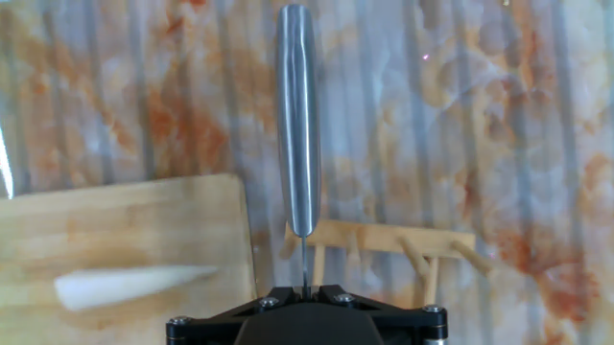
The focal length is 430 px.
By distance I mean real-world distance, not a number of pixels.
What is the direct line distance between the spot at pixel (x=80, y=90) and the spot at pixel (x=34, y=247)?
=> 14.5 centimetres
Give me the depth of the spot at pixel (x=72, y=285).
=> 35.3 centimetres
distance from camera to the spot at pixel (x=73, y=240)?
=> 37.9 centimetres
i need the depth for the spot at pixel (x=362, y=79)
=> 37.0 centimetres
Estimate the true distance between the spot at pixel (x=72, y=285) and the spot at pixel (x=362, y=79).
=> 29.3 centimetres
